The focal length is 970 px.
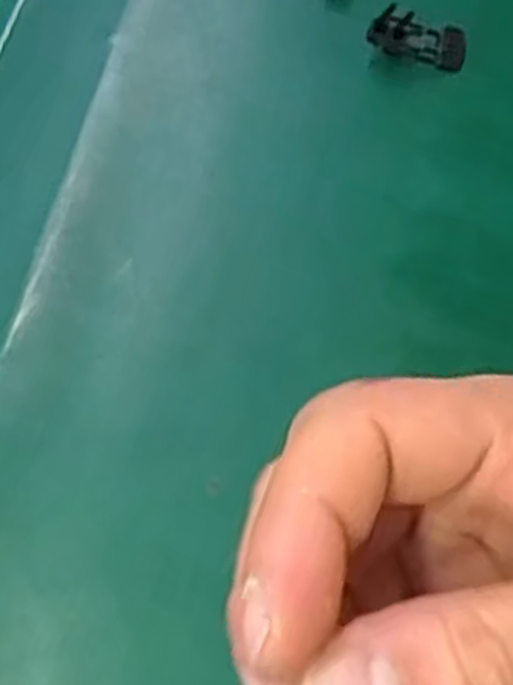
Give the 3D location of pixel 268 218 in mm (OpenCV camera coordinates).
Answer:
(5, -48, 377)

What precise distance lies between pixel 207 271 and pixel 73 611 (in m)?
0.13

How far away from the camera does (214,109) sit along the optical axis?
403 millimetres

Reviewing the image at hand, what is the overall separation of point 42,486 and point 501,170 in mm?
222

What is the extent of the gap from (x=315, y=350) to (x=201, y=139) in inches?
4.24

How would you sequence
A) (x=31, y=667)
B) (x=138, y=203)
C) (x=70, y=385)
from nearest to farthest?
(x=31, y=667), (x=70, y=385), (x=138, y=203)

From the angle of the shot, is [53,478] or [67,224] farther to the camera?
[67,224]

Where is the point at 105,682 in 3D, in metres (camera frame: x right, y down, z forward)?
(-0.045, 0.100, 0.296)

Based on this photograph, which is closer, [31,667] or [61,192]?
[31,667]

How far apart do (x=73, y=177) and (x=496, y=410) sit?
23.3 cm

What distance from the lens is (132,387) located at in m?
0.34

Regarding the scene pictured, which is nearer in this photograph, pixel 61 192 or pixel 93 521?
pixel 93 521

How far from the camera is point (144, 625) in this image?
30.4 cm

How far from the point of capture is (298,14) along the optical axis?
43.2 cm

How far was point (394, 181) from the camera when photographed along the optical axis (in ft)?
1.28

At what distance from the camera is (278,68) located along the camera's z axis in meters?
0.41

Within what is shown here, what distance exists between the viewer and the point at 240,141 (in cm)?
39.6

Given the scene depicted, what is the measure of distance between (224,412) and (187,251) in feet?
0.22

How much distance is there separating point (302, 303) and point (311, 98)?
10.4 centimetres

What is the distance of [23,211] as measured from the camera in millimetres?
377

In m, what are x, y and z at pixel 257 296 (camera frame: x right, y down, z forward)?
(0.000, -0.017, 0.359)

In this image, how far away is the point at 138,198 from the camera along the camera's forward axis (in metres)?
0.38

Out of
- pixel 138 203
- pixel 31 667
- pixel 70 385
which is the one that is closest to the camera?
pixel 31 667
